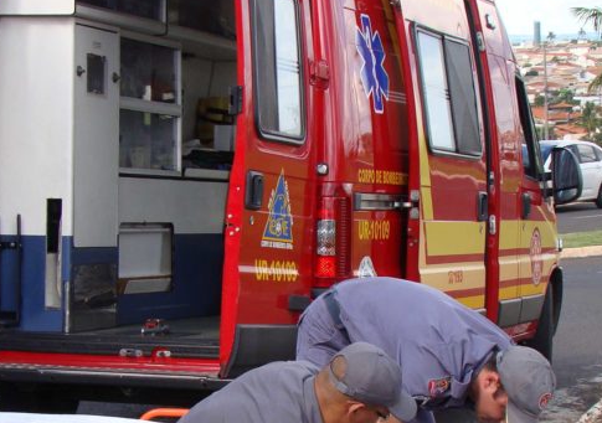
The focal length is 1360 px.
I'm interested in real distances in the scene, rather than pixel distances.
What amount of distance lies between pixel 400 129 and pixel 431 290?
262 centimetres

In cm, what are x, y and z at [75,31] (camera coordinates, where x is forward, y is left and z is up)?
(736, 121, 96)

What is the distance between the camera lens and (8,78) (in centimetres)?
732

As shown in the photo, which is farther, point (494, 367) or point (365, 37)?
point (365, 37)

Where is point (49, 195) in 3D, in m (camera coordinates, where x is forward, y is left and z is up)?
(7.32, 1.35, 0.08)

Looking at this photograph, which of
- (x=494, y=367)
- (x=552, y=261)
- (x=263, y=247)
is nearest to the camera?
(x=494, y=367)

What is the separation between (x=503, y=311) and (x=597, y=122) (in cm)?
4084

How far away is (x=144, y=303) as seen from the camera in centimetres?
823

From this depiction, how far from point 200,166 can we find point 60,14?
1934 millimetres

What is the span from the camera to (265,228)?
6.39 metres

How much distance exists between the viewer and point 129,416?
8.62 metres

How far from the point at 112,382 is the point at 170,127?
2.50 meters

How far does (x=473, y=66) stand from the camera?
8.92 metres

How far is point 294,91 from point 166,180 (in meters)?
1.99

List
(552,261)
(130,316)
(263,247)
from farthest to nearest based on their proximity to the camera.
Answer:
(552,261)
(130,316)
(263,247)

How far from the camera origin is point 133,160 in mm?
8412

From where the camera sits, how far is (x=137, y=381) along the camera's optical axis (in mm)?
6678

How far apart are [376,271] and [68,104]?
1872 millimetres

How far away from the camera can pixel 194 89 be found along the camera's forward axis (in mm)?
9515

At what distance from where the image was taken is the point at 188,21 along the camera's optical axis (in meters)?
8.89

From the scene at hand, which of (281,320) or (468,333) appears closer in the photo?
(468,333)

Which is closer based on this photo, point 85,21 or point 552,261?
point 85,21

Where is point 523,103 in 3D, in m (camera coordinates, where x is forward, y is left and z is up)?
(10.05, -1.64, 0.79)
